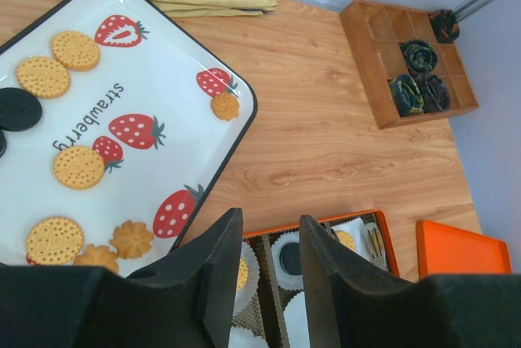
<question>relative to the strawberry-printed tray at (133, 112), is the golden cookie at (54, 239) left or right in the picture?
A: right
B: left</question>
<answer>B</answer>
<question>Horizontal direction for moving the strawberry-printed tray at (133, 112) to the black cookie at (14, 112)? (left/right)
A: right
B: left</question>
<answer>B</answer>
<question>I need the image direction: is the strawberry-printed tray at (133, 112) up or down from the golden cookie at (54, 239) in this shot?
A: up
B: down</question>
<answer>A</answer>
